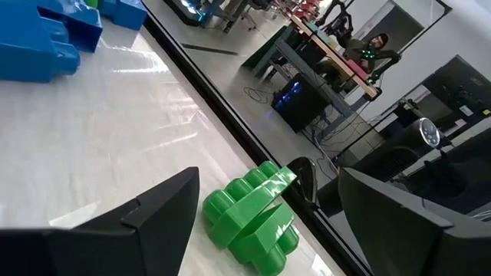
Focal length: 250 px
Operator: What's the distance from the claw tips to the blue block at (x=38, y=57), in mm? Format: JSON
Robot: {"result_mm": 204}
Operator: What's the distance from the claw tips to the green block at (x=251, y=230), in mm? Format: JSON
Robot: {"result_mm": 115}
